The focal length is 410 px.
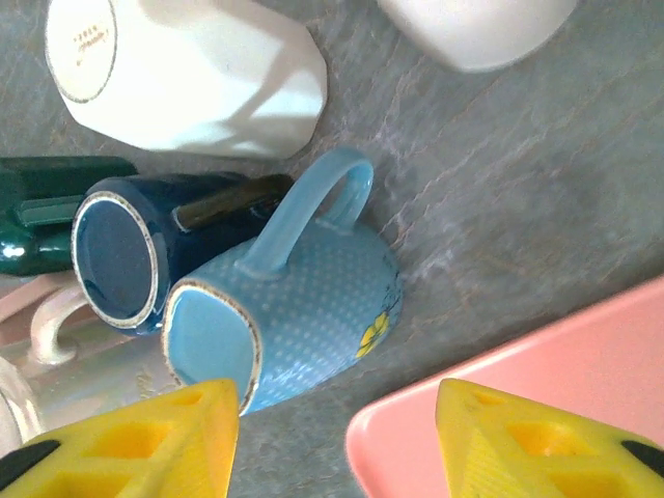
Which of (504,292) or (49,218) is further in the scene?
(49,218)

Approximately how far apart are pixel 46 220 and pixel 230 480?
9.15 inches

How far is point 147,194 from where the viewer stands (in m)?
0.194

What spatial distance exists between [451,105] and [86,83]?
0.156 meters

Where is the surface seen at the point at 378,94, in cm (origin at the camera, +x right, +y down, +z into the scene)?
(2.2, -7.9, 21.2)

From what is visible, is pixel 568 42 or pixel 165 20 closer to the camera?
pixel 165 20

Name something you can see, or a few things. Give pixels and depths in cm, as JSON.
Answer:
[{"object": "light blue dotted mug", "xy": [301, 311], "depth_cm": 15.2}, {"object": "dark blue mug", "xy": [135, 259], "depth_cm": 19.5}, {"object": "white mug", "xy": [187, 78], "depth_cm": 15.2}]

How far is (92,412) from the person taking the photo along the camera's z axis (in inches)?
9.44

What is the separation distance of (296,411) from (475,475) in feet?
0.727

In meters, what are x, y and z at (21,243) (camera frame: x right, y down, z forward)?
(-0.189, -0.001, 0.241)

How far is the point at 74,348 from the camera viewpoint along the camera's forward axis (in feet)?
0.800

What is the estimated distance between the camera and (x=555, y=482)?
0.056 meters

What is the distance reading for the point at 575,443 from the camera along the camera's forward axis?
0.065 m

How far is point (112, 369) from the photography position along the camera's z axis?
0.840 feet

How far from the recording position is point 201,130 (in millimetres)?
173

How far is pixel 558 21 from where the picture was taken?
0.164 meters

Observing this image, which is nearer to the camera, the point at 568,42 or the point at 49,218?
the point at 568,42

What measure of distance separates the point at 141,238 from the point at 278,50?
0.109m
